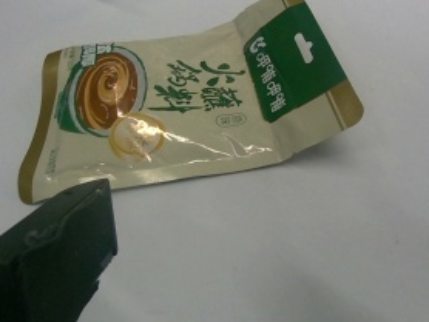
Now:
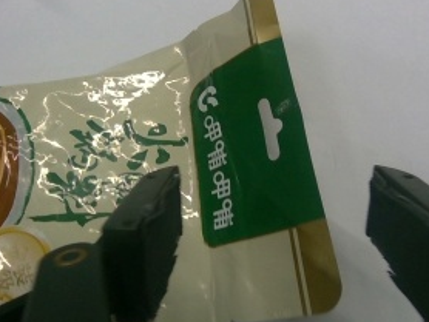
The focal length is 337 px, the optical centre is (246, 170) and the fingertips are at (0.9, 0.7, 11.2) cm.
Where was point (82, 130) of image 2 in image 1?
[174, 64]
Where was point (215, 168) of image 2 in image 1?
[267, 81]
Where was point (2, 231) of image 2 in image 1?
[131, 114]
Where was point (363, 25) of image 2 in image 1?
[351, 14]
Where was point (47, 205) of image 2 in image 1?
[157, 102]
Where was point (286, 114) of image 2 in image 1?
[314, 38]
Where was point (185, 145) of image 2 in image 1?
[244, 74]
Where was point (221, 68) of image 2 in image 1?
[265, 26]
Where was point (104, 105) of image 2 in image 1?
[186, 52]
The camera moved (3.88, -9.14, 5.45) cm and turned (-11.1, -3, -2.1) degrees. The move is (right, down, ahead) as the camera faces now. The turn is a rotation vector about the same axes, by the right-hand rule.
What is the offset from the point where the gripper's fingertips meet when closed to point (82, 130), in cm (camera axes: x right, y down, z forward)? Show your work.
Same point in image 1: (174, 64)
Lens distortion: small
Without the rotation = (174, 64) rotated by (11.1, 3, 2.1) degrees = (192, -14)
Disparity in y = -14 - 130 = -144 px
Pixels from centre = -14 - 170 = -184 px
Depth = (focal length * move down - pixels from centre * move ahead) / disparity = (337 * (-9.14) - (-184) * 5.45) / (-144) = (-3080.18 - (-1002.8)) / (-144) = -2077.38 / (-144) = 14.4 cm
Right of the camera = (x - centre x) * depth / focal length = (82 - 246) * 14.4 / 337 = -7.0 cm
Down from the camera = (y - centre y) * depth / focal length = (130 - 170) * 14.4 / 337 = -1.7 cm
From the fingertips = (right, down, depth) - fingertips = (-7.0, -1.7, 14.4) - (0.9, 0.7, 11.2) = (-7.9, -2.4, 3.2) cm
Would the fingertips close on that exact spot? no
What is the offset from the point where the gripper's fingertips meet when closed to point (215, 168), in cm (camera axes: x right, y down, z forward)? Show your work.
Same point in image 1: (267, 81)
Lens distortion: small
Without the rotation = (267, 81) rotated by (11.1, 3, 2.1) degrees = (292, 7)
Disparity in y = 7 - 168 = -161 px
Pixels from centre = 7 - 170 = -163 px
Depth = (focal length * move down - pixels from centre * move ahead) / disparity = (337 * (-9.14) - (-163) * 5.45) / (-161) = (-3080.18 - (-888.35)) / (-161) = -2191.83 / (-161) = 13.6 cm
Right of the camera = (x - centre x) * depth / focal length = (215 - 246) * 13.6 / 337 = -1.3 cm
Down from the camera = (y - centre y) * depth / focal length = (168 - 170) * 13.6 / 337 = -0.1 cm
From the fingertips = (right, down, depth) - fingertips = (-1.3, -0.1, 13.6) - (0.9, 0.7, 11.2) = (-2.2, -0.8, 2.4) cm
Would the fingertips close on that exact spot? no
